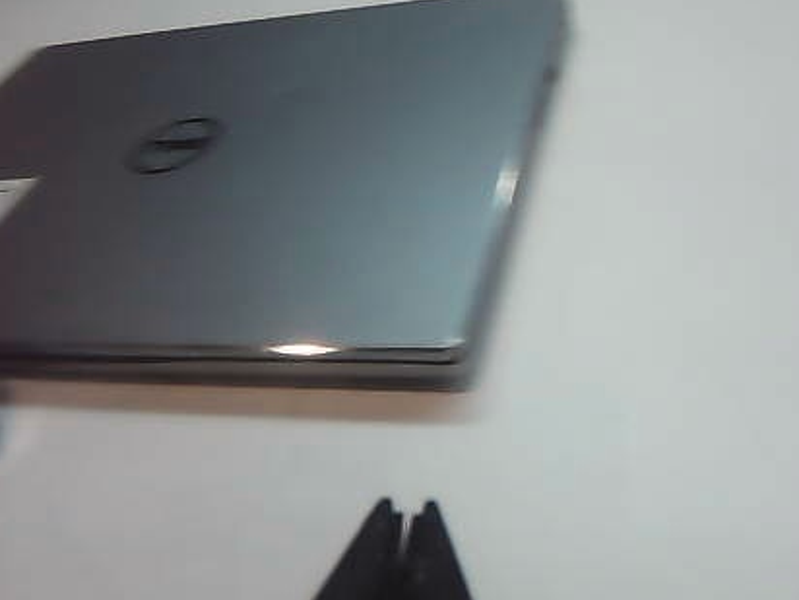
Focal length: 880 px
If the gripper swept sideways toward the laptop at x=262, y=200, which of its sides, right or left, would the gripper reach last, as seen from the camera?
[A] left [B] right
A
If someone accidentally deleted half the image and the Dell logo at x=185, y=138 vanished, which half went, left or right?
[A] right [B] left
B
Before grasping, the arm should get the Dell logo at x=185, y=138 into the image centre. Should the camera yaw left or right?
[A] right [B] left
B
